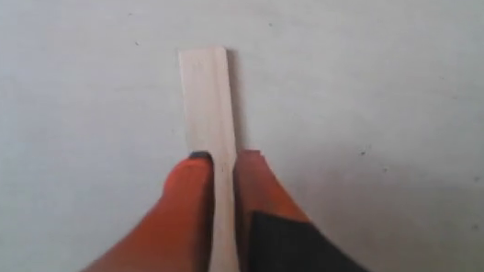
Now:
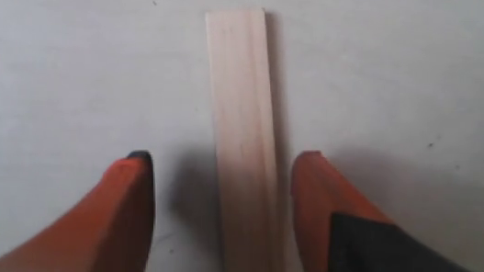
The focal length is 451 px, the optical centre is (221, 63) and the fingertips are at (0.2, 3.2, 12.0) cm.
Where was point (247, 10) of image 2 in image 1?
[212, 48]
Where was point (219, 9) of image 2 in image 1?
[188, 47]
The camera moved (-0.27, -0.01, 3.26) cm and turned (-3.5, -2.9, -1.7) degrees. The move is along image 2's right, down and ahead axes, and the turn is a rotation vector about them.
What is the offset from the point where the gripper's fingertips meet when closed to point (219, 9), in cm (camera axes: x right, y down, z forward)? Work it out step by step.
In image 1: (188, 47)
Lens distortion: small
With the camera's turn undone = (188, 47) rotated by (3.5, 2.9, 1.7) degrees = (212, 19)
Disparity in y = 19 − 9 = 10 px
Pixels from centre = 19 − 63 = -44 px
Depth = (focal length × move down − pixels from centre × move ahead) / disparity = (451 × (-0.01) − (-44) × 3.26) / 10 = (-4.51 − (-143.44)) / 10 = 138.93 / 10 = 13.9 cm
Right of the camera = (x − centre x) × depth / focal length = (219 − 221) × 13.9 / 451 = -0.1 cm
Down from the camera = (y − centre y) × depth / focal length = (9 − 63) × 13.9 / 451 = -1.7 cm
From the fingertips = (right, down, depth) − fingertips = (-0.1, -1.7, 13.9) − (0.2, 3.2, 12.0) = (-0.3, -4.9, 1.9) cm
Between the fingers? no
